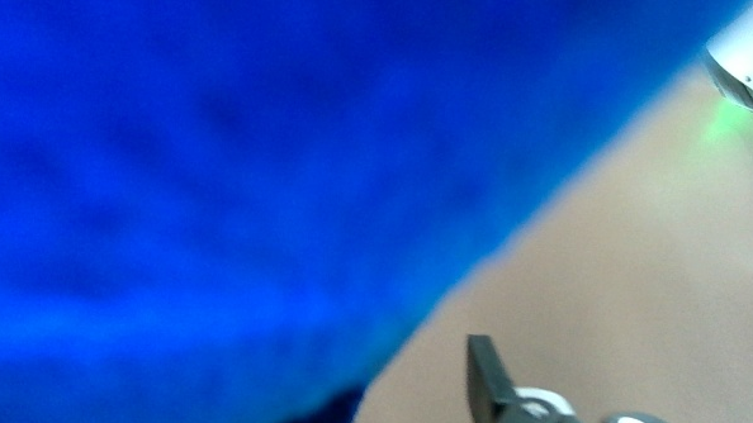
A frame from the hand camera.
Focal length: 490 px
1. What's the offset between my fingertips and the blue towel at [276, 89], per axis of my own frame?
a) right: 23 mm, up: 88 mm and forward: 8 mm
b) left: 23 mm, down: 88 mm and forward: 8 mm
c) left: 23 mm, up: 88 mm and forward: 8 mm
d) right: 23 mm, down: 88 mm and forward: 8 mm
c
